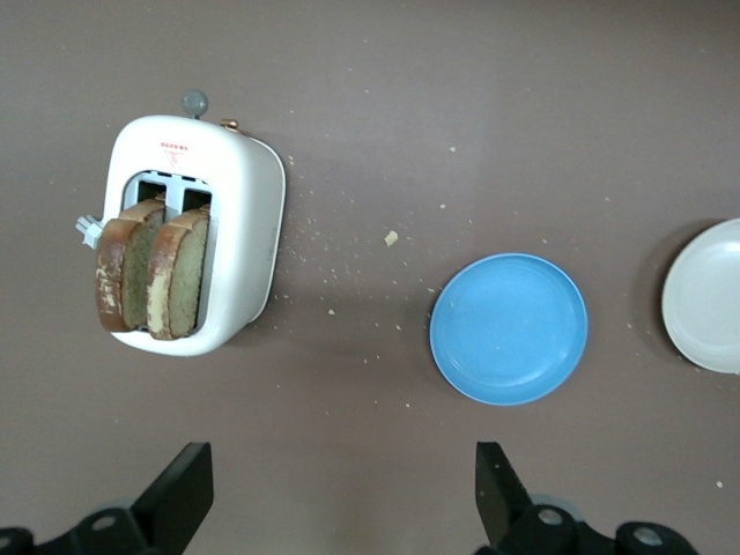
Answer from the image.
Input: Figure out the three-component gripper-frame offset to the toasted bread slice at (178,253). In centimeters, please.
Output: left by 14.3 cm, up by 6.8 cm, forward by 19.1 cm
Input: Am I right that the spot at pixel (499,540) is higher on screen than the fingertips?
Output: no
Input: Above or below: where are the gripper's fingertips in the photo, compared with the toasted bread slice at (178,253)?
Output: below
